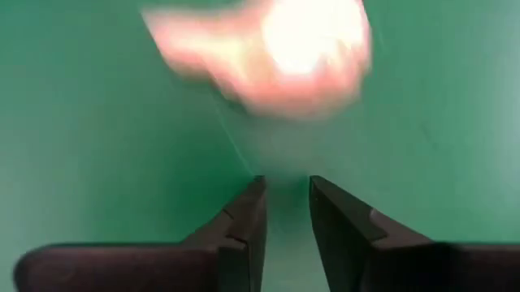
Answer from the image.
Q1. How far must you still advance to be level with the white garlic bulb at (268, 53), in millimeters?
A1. 25 millimeters

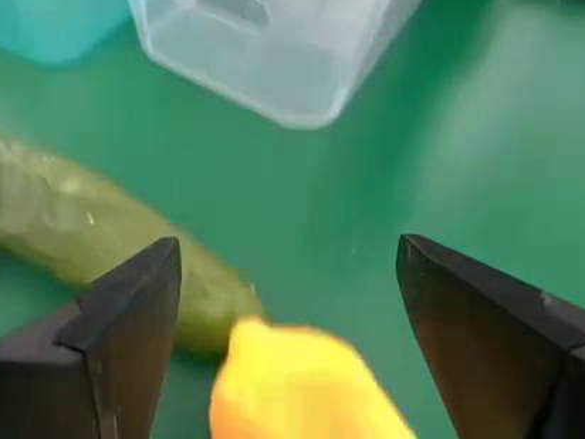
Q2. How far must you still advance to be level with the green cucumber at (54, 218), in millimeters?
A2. 59 millimeters

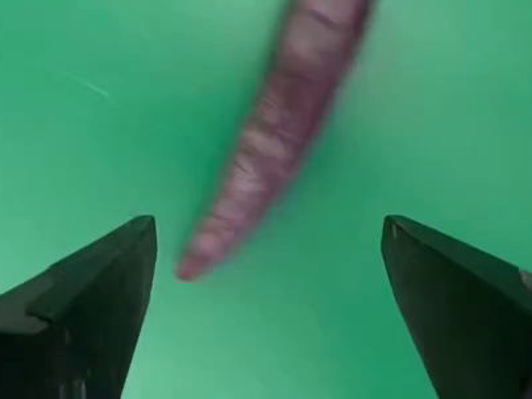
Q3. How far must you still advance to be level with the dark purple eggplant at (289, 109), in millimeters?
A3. 82 millimeters

